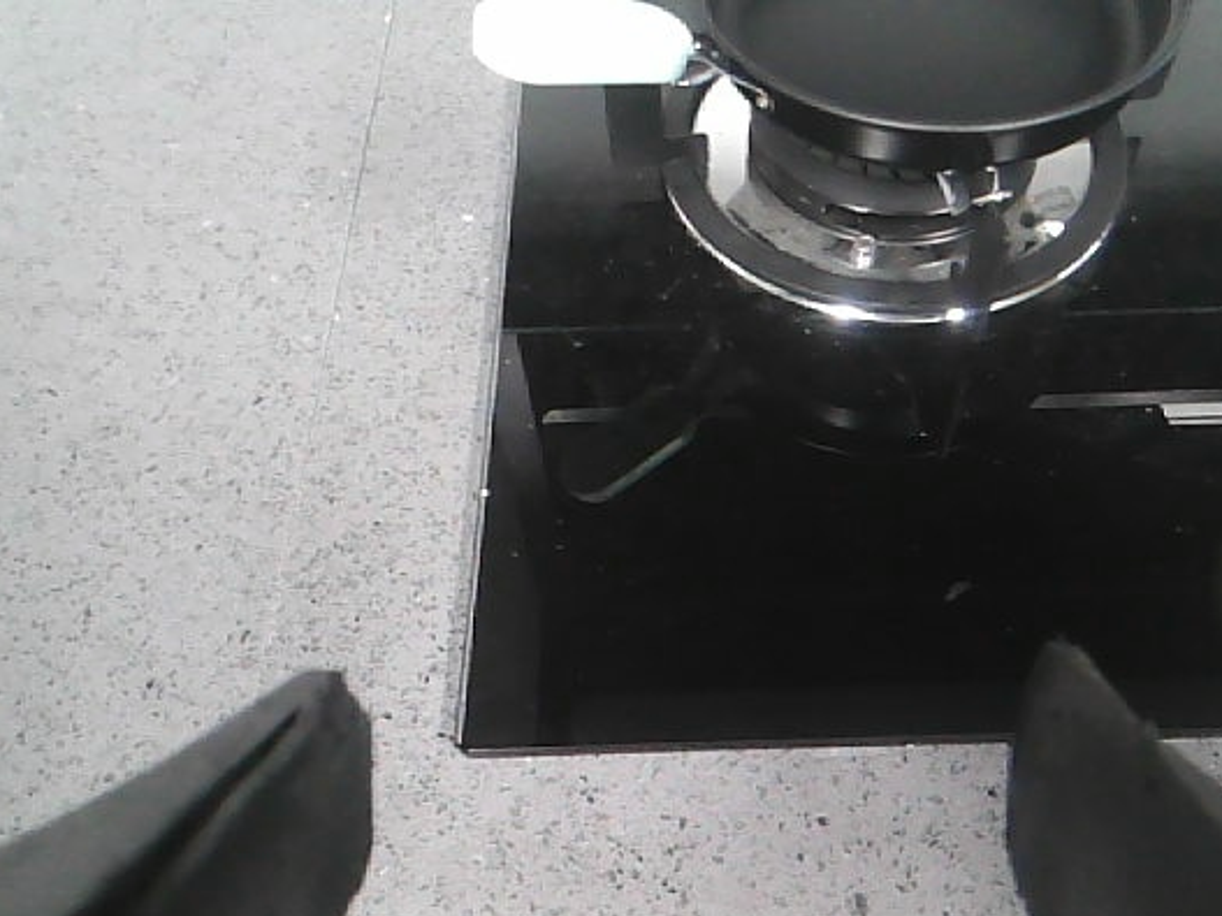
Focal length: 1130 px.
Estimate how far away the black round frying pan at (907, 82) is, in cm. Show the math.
Physical span ≈ 12.3 cm
Edge pixels: (740, 84), (1153, 84)
Span in the image = 1153 − 740 = 413 px
Distance = focal length × physical span ÷ span in the image = 1130 × 12.3 ÷ 413 = 33.7 cm
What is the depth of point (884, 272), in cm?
40.1
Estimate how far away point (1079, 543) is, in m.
0.36
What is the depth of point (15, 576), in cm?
35.4
